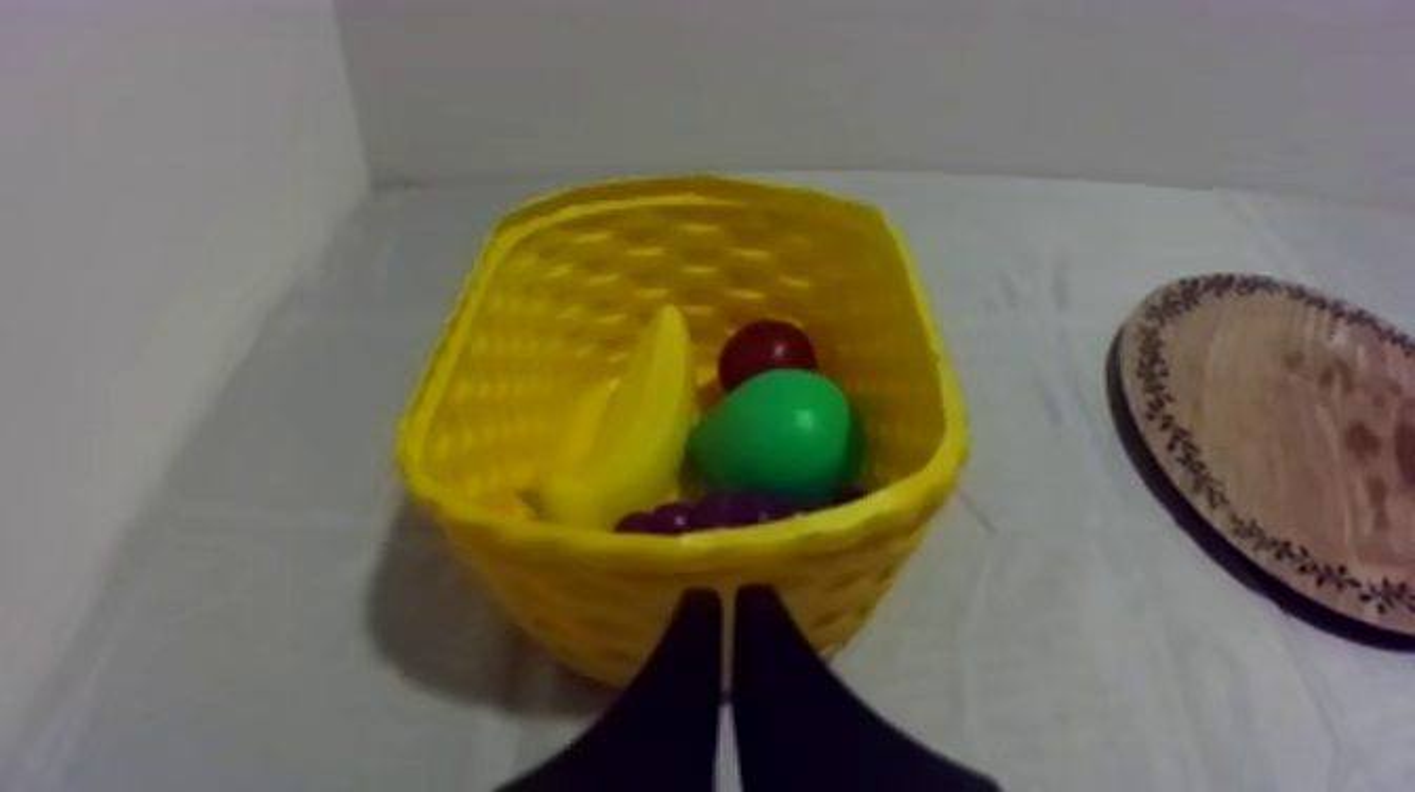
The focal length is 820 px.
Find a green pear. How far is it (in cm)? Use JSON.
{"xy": [773, 432], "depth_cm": 32.0}
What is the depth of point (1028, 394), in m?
0.412
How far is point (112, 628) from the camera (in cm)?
31.6
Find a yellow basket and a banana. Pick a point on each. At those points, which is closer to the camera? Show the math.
Yellow basket: pixel (679, 552), depth ≈ 21.5 cm
Banana: pixel (632, 422), depth ≈ 34.3 cm
Comparison: 21.5 < 34.3
Closer: yellow basket
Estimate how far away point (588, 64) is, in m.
0.607
